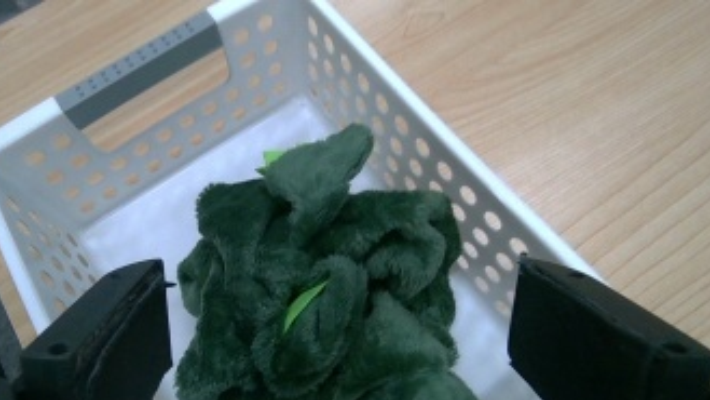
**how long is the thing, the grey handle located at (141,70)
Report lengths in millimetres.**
77mm

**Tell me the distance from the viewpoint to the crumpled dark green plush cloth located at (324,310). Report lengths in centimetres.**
15.4cm

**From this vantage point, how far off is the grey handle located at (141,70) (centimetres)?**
20.9cm

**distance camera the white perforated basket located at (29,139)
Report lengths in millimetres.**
202mm

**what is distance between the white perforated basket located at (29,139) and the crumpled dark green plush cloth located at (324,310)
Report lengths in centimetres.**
15.1cm

